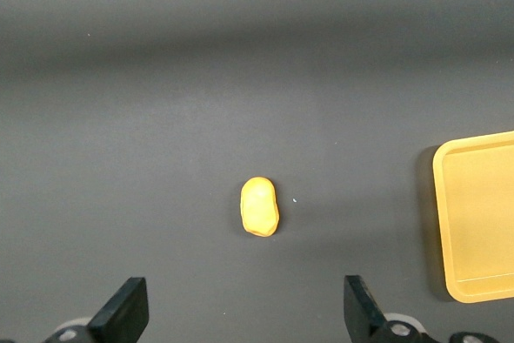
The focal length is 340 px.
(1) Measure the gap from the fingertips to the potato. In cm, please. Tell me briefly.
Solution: It's 34.3 cm.
